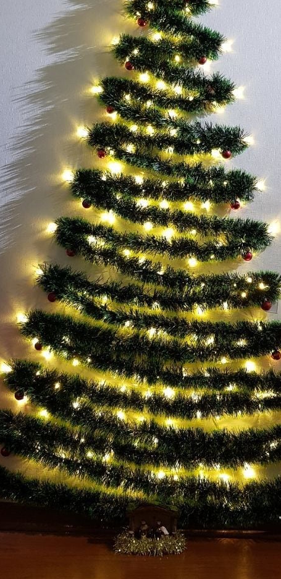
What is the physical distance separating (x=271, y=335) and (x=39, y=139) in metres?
1.20

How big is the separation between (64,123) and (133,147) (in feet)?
1.00

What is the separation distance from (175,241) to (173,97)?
1.86ft

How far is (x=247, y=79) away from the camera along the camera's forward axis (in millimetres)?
2317

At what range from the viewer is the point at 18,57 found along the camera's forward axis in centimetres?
238

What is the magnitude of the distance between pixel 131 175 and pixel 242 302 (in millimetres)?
659

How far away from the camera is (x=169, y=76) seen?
2.27 metres

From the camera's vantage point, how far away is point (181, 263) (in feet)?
7.64

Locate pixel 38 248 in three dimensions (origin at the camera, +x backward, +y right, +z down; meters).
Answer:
(-2.38, -0.41, -0.16)

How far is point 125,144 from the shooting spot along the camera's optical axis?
7.57 feet

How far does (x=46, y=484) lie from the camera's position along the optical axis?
2.31 m

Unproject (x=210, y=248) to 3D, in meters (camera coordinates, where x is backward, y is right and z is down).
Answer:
(-2.29, 0.27, -0.16)

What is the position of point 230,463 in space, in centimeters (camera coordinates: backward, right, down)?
(-226, 34, 65)

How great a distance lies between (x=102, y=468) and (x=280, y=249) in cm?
108

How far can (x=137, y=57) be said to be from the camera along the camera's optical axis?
228 centimetres

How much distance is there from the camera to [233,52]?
2.31 metres

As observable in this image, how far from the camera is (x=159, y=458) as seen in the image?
7.40 ft

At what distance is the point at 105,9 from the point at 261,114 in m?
0.76
